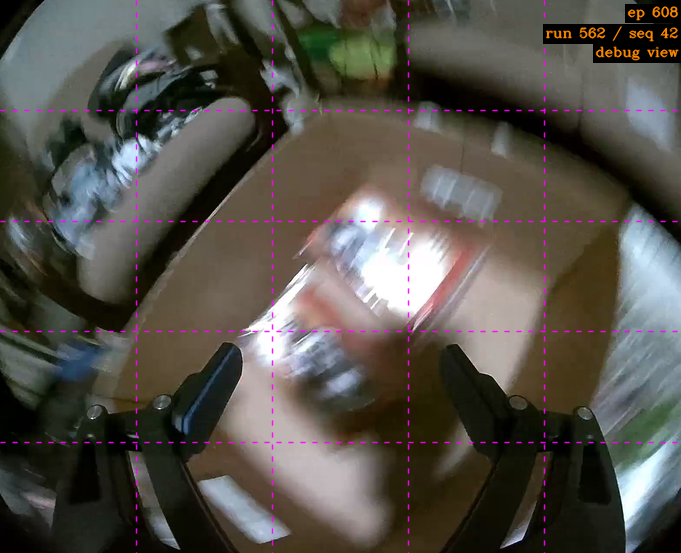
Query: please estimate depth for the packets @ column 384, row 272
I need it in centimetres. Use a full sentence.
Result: Measured from the camera, the packets @ column 384, row 272 are 25.5 cm away.
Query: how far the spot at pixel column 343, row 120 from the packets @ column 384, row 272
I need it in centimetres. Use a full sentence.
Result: The vector from the spot at pixel column 343, row 120 to the packets @ column 384, row 272 has a length of 15.1 cm.
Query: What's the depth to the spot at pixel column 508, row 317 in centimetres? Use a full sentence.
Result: From the lens, the spot at pixel column 508, row 317 is about 21.6 cm away.
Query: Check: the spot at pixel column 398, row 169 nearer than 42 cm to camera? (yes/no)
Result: yes
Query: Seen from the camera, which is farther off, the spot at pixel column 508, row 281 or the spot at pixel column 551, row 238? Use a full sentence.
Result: Between the spot at pixel column 508, row 281 and the spot at pixel column 551, row 238, the object deeper in the scene is the spot at pixel column 508, row 281.
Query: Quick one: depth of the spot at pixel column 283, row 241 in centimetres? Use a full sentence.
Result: Judging by eye, the spot at pixel column 283, row 241 is 24.6 cm from the camera.
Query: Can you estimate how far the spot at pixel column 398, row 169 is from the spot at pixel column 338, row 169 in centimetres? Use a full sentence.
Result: The spot at pixel column 338, row 169 and the spot at pixel column 398, row 169 are 6.0 cm apart.
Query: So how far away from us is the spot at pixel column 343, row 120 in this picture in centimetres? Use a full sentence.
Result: Judging by eye, the spot at pixel column 343, row 120 is 22.2 cm from the camera.
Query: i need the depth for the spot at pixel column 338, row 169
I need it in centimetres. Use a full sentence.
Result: The spot at pixel column 338, row 169 has a depth from the camera of 25.5 cm.
